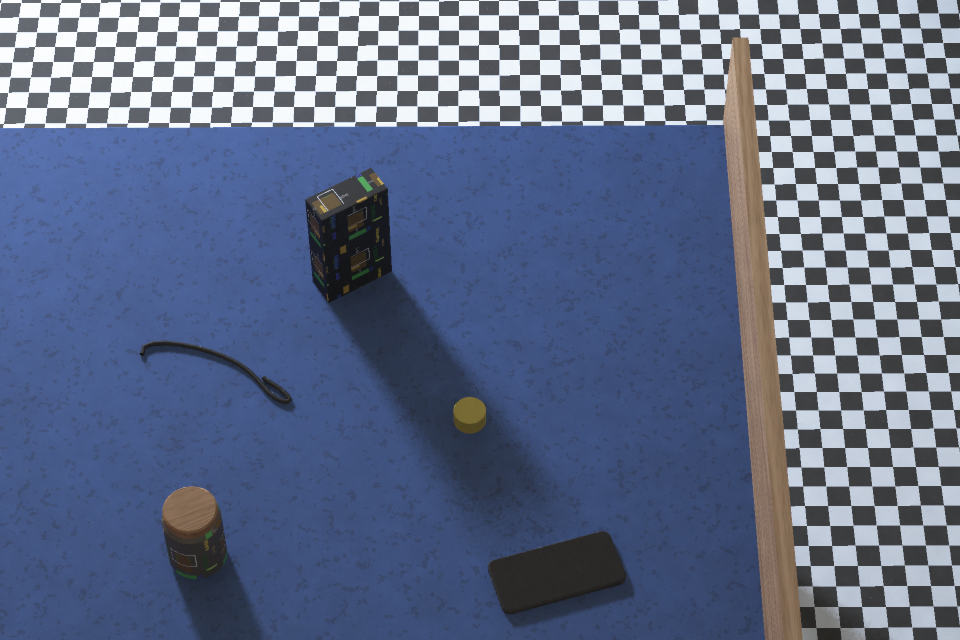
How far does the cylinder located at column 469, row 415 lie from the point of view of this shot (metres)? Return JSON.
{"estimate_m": 2.97}
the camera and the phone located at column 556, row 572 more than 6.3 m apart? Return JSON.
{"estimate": false}
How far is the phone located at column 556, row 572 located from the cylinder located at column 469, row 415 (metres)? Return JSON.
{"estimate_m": 0.23}
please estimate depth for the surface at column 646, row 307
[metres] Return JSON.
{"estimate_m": 3.09}
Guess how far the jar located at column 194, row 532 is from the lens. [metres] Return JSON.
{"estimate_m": 2.78}
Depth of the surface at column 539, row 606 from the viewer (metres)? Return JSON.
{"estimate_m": 2.83}
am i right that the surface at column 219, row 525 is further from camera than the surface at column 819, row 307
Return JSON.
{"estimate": false}
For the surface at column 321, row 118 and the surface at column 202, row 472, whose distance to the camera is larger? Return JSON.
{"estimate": "surface at column 321, row 118"}
